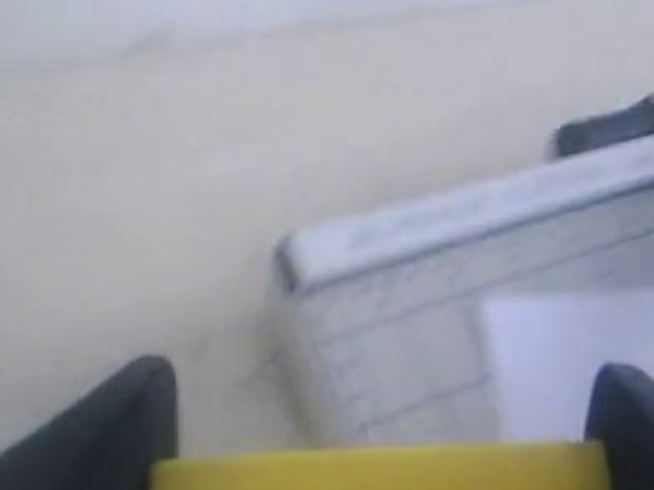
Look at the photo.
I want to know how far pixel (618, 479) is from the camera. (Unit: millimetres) 106
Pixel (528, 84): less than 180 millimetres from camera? no
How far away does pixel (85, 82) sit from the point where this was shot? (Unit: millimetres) 375
